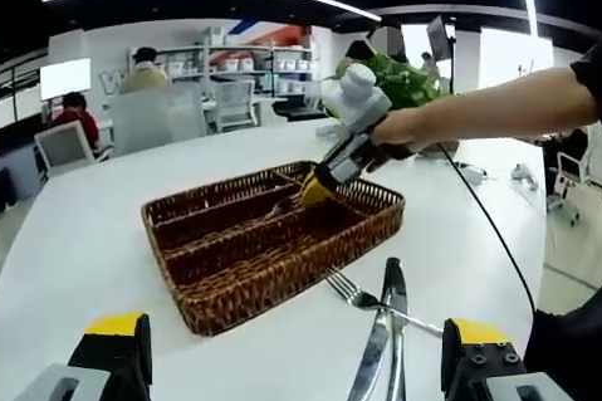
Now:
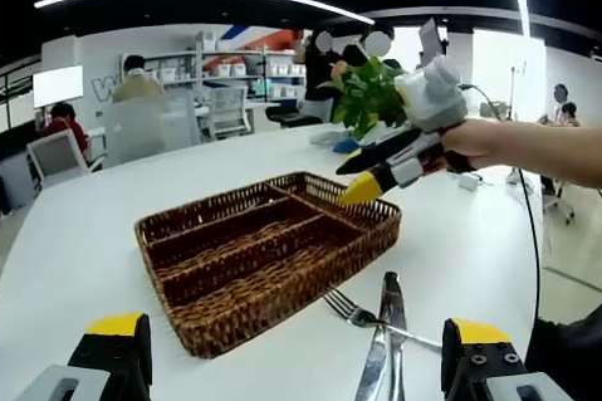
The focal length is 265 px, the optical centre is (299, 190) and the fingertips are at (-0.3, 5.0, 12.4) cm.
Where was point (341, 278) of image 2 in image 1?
[344, 261]
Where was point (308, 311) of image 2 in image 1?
[311, 292]
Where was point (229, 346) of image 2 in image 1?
[231, 324]
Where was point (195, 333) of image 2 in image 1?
[197, 308]
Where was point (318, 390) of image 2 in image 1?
[318, 369]
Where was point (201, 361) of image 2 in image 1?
[203, 338]
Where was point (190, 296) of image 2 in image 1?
[194, 275]
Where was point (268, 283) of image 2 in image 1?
[271, 264]
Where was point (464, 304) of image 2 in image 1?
[465, 294]
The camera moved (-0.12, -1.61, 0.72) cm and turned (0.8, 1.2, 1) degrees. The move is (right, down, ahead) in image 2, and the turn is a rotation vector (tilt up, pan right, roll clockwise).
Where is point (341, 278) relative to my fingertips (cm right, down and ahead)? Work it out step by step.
Same point in image 1: (344, 261)
Lens distortion: too large to triangulate
Depth by eye ~ 31.3 cm
Right of the camera ~ 5.1 cm
Down from the camera ~ 10.8 cm
From the fingertips = (right, down, depth) - fingertips = (5.1, 10.8, 31.3) - (-0.3, 5.0, 12.4) = (5.4, 5.8, 18.9) cm
Between the fingers? no
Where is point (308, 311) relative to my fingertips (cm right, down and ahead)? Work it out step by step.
Same point in image 1: (311, 292)
Lens distortion: too large to triangulate
Depth by eye ~ 27.8 cm
Right of the camera ~ 1.0 cm
Down from the camera ~ 13.6 cm
From the fingertips = (right, down, depth) - fingertips = (1.0, 13.6, 27.8) - (-0.3, 5.0, 12.4) = (1.3, 8.6, 15.4) cm
Between the fingers? no
